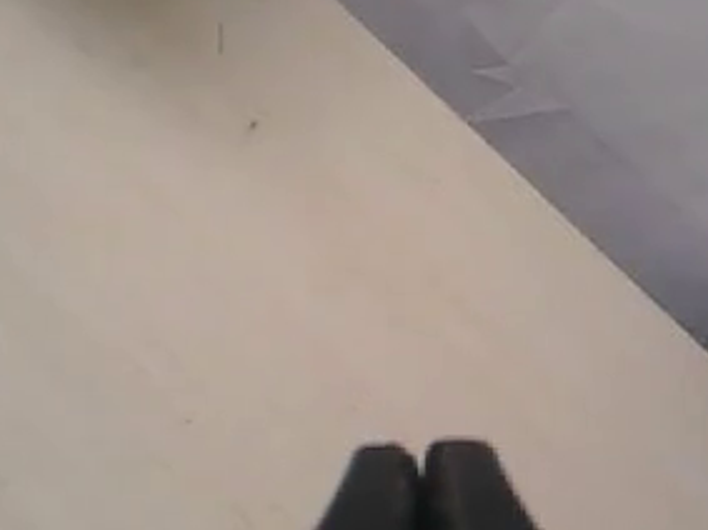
**Question:** How far does the camera sit from pixel x=561, y=498, in cm? Leave out the unit.
**Answer:** 49.0

**Question:** Find the real distance, not the image one, between pixel x=561, y=498 and pixel x=529, y=258. In cm, please. Leave out the unit.
**Answer:** 15.8

**Question:** Looking at this photo, what's the depth of pixel x=529, y=258, in cm? Leave out the unit.
**Answer:** 61.5

**Question:** I want to know how far pixel x=3, y=486 is from the camera. In cm, please. Leave out the unit.
**Answer:** 32.3

**Question:** Report the depth value at pixel x=63, y=33. In cm, please. Leave out the unit.
**Answer:** 47.3

**Question:** Does pixel x=246, y=233 appear closer to the camera than pixel x=701, y=506 in this picture? Yes or no?
**Answer:** yes

**Question:** How much distance separates the camera from pixel x=323, y=191, in cm? Leave out the unit.
**Answer:** 52.3

